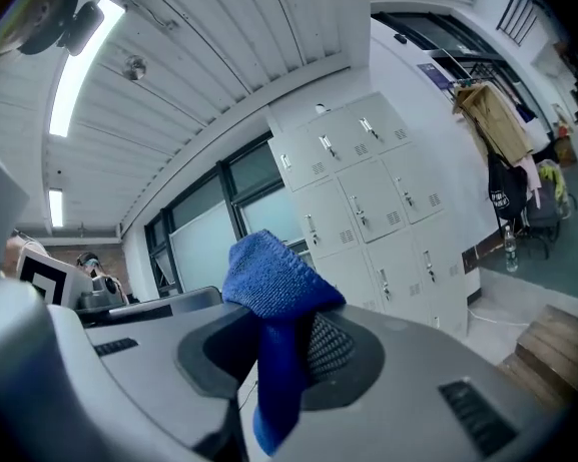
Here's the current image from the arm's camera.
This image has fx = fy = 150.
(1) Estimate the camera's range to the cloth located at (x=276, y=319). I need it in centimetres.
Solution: The estimated depth of the cloth located at (x=276, y=319) from the camera is 7.7 cm.
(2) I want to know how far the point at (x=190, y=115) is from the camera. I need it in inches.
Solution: The range from the camera to the point at (x=190, y=115) is 54.1 in.
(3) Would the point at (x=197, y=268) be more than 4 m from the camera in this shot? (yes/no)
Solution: no
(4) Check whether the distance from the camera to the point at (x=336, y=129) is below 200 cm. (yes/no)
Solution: yes
